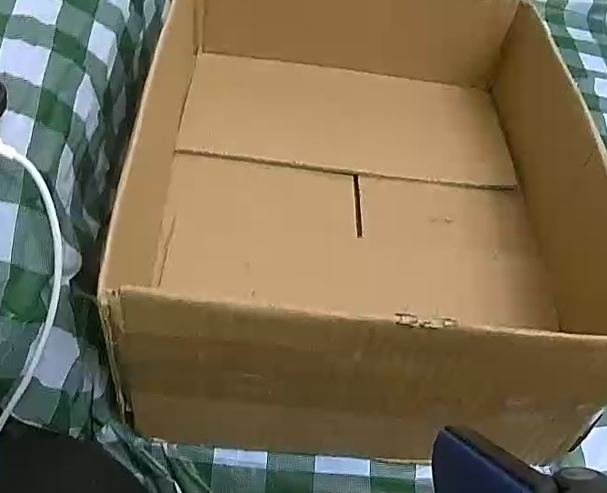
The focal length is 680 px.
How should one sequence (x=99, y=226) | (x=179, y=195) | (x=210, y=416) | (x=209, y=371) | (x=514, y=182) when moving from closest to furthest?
(x=209, y=371) → (x=210, y=416) → (x=99, y=226) → (x=179, y=195) → (x=514, y=182)

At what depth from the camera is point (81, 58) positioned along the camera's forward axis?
396 mm

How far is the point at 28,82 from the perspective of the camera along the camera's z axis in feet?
1.146

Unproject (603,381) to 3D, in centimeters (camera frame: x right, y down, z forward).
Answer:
(16.0, 6.9, 32.7)

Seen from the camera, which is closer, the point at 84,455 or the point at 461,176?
the point at 84,455

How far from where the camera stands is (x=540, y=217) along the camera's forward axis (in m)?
0.473

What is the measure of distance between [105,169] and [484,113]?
12.85 inches

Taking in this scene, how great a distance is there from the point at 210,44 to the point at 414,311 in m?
0.296

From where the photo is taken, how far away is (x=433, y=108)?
56.8 centimetres

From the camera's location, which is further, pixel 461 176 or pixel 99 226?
pixel 461 176

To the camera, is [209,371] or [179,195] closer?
[209,371]

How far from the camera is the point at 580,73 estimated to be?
2.250ft

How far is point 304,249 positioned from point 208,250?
0.064m

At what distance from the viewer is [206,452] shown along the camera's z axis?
0.379 m

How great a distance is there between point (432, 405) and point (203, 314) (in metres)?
0.134

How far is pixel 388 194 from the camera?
49.4 centimetres

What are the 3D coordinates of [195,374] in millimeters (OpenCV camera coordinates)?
(-52, 62, 323)

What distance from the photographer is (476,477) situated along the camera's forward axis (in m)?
0.118

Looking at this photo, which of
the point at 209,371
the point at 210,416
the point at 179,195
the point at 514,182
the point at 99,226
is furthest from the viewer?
the point at 514,182

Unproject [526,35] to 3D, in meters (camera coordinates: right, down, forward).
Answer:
(0.187, -0.172, 0.518)

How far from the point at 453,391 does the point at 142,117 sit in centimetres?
22.1

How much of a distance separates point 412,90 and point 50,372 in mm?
397

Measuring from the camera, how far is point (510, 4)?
52.4 cm
